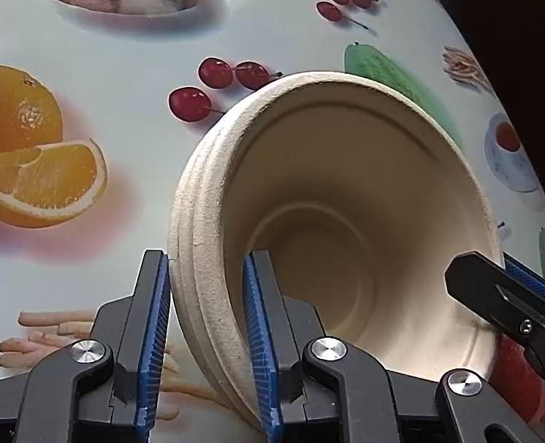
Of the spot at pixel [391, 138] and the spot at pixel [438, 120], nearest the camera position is the spot at pixel [391, 138].
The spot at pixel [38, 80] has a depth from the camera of 16 centimetres.
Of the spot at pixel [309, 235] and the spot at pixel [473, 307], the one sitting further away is the spot at pixel [309, 235].
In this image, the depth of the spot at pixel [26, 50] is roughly 16 centimetres.
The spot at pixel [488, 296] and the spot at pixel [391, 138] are 7 centimetres apart.
